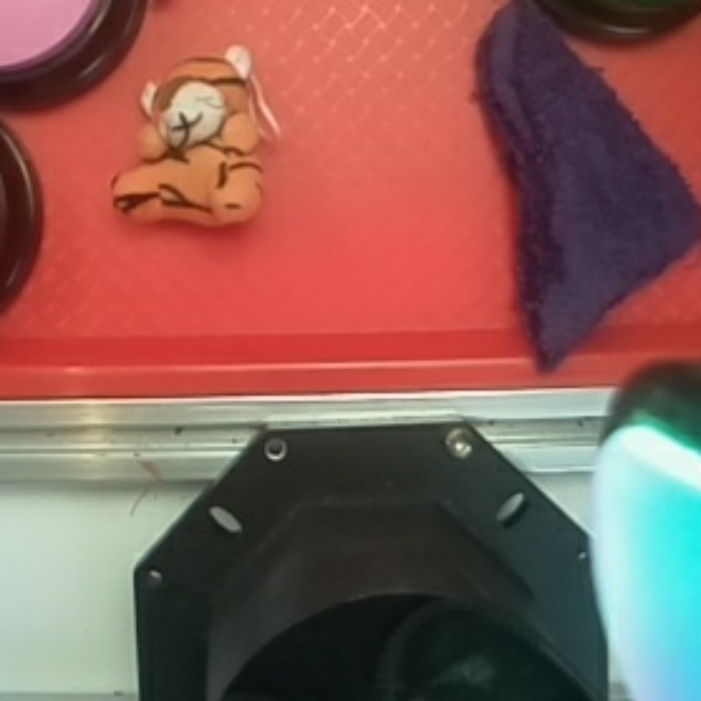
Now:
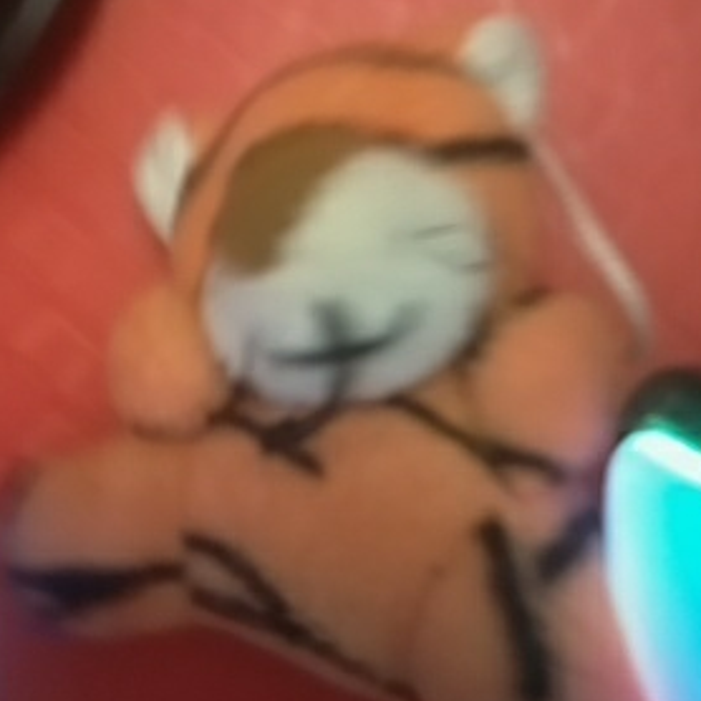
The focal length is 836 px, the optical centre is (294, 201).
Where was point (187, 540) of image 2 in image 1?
[159, 186]
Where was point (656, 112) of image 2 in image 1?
[312, 82]
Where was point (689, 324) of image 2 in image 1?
[316, 148]
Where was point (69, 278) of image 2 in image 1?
[123, 124]
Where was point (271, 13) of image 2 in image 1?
[192, 43]
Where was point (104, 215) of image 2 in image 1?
[136, 105]
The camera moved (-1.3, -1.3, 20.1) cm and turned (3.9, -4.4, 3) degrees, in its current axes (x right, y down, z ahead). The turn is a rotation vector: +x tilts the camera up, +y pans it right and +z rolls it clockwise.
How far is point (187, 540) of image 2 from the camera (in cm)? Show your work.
Match in image 1: (159, 186)
Lens distortion: small
Corrected for the turn = (159, 186) rotated by (-3.9, 4.4, -3) degrees = (225, 248)
Disparity in y = 248 - 540 = -292 px
Pixels from centre = 248 - 201 = 47 px
Depth = (focal length · move down - pixels from centre · move ahead) / disparity = (836 · (-1.3) - 47 · 20.1) / (-292) = (-1086.8 - 944.7) / (-292) = -2031.5 / (-292) = 7.0 cm
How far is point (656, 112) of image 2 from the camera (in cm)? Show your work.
Match in image 1: (312, 82)
Lens distortion: small
Corrected for the turn = (312, 82) rotated by (-3.9, 4.4, -3) degrees = (371, 137)
Disparity in x = 371 - 656 = -285 px
Pixels from centre = 371 - 294 = 77 px
Depth = (focal length · move right - pixels from centre · move ahead) / disparity = (836 · (-1.3) - 77 · 20.1) / (-285) = (-1086.8 - 1547.7) / (-285) = -2634.5 / (-285) = 9.2 cm
